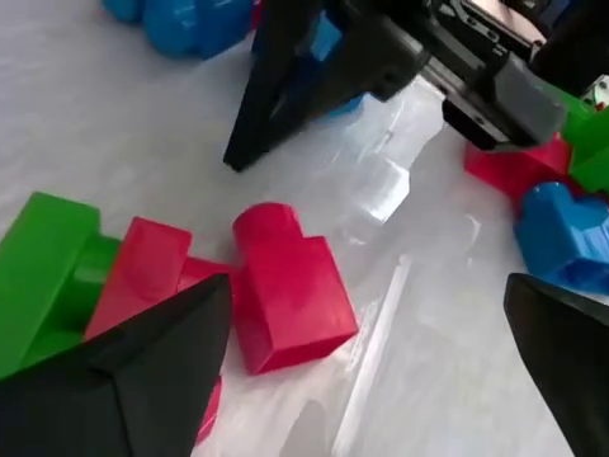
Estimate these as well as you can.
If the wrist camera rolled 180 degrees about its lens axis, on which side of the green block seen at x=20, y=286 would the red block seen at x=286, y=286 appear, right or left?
left
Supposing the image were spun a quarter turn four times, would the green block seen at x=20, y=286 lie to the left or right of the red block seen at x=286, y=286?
left
